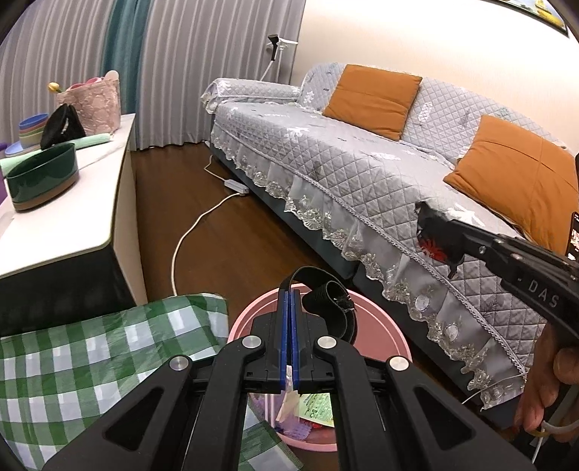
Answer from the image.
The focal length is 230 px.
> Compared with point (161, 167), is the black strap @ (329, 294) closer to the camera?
Yes.
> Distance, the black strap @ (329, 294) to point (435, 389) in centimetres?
9.6
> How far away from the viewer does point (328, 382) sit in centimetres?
6.4
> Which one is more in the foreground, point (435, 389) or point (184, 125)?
point (435, 389)
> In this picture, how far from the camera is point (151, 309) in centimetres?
22.8
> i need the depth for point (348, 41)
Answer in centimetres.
122.2
